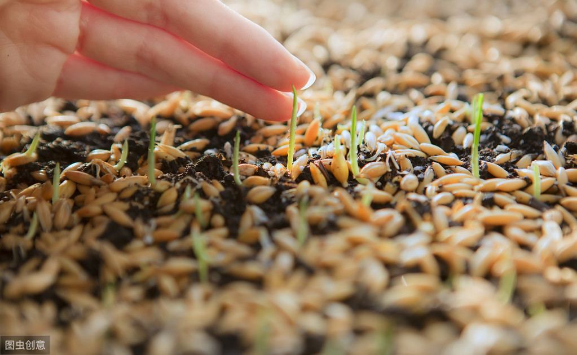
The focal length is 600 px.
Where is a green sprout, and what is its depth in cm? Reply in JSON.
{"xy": [292, 131], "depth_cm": 12.4}
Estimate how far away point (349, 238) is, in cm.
10.7
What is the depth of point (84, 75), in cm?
14.5
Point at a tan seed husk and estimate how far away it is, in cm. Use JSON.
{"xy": [500, 217], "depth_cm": 11.1}
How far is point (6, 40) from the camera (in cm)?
12.5
